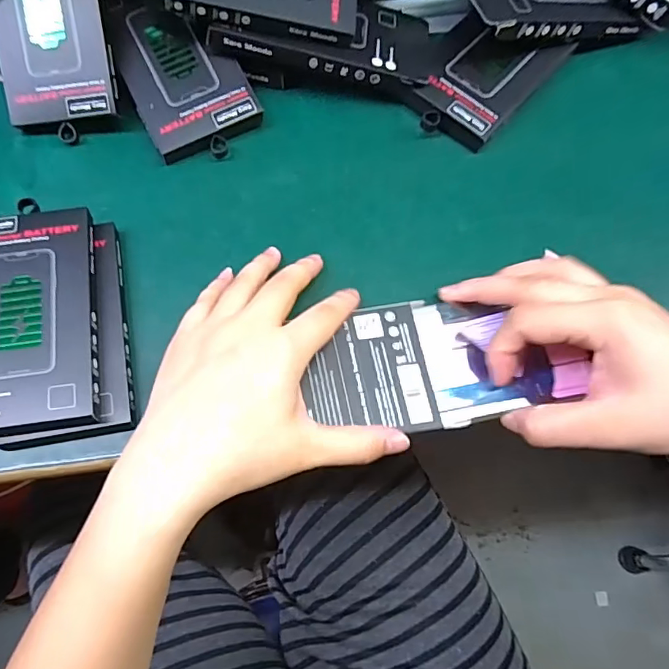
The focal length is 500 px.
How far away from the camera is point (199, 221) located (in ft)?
1.078

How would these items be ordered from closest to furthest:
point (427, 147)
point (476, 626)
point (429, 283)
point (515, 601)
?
point (429, 283)
point (427, 147)
point (476, 626)
point (515, 601)

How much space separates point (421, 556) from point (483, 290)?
0.240 m

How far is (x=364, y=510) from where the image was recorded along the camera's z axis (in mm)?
433

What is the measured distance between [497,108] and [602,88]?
10.6 cm

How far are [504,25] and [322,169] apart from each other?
0.491 ft

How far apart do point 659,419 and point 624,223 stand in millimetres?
168

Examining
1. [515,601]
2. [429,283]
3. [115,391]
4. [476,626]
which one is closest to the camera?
[115,391]

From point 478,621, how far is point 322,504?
0.509 feet

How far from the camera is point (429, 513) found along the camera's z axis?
0.446m

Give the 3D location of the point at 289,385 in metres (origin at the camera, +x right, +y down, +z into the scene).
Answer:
(-0.024, 0.026, 0.246)

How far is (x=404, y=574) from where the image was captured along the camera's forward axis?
1.342ft

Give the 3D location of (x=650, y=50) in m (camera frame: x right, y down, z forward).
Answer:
(0.239, -0.218, 0.440)

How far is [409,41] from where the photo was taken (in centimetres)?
38.2

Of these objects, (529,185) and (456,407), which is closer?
(456,407)

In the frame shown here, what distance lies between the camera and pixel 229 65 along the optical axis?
34.9 cm

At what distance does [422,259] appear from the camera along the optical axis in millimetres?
334

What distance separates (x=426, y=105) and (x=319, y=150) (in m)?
0.079

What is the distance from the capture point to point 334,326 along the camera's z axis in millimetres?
281

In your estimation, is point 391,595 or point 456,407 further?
point 391,595

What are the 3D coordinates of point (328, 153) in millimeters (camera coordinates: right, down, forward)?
(-8, -127, 363)

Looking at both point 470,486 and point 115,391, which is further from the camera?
point 470,486

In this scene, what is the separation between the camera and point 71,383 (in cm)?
25.0
